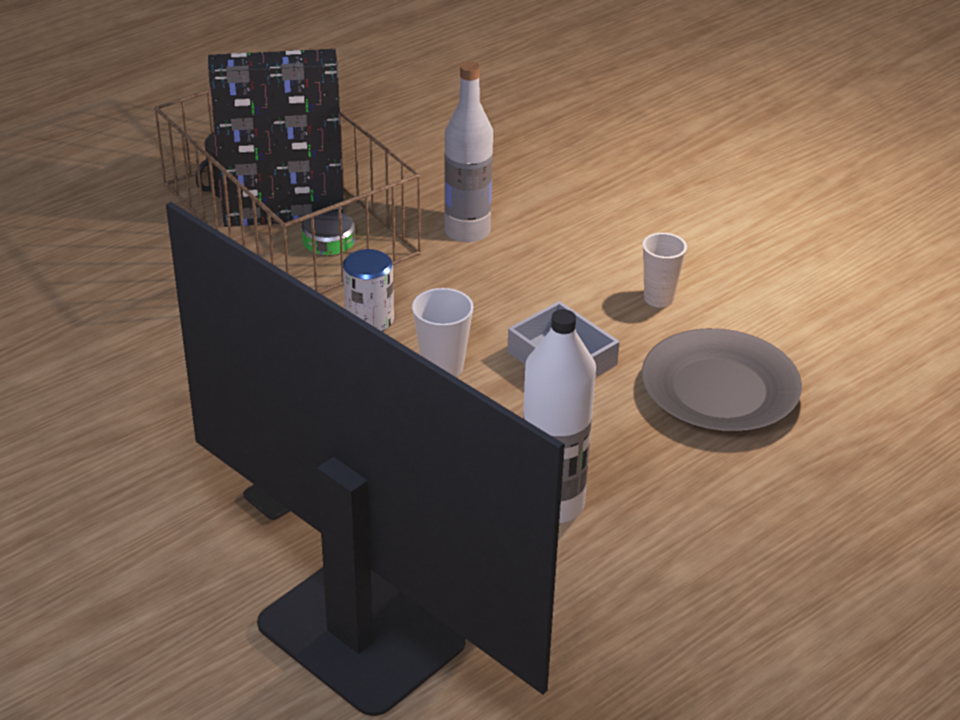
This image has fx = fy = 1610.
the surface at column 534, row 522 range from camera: 1.6 meters.
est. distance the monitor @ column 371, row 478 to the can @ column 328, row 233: 0.9 meters.
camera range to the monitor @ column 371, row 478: 1.8 meters.
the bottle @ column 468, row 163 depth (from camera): 2.5 meters.
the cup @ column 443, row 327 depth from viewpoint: 2.3 meters.
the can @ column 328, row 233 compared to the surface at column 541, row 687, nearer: The surface at column 541, row 687.
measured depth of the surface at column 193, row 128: 2.9 meters.
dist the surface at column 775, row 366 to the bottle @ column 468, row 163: 0.6 meters.
